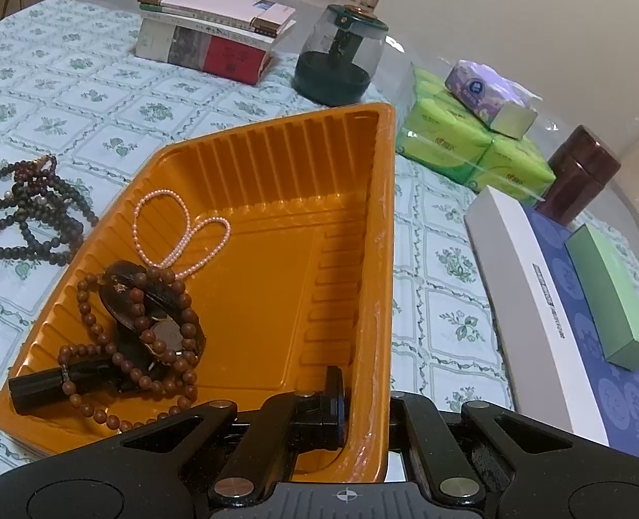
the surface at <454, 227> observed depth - 44.6 cm
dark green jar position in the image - <342, 58>
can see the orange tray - yes
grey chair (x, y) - not found
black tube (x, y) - <44, 387>
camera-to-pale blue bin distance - not visible
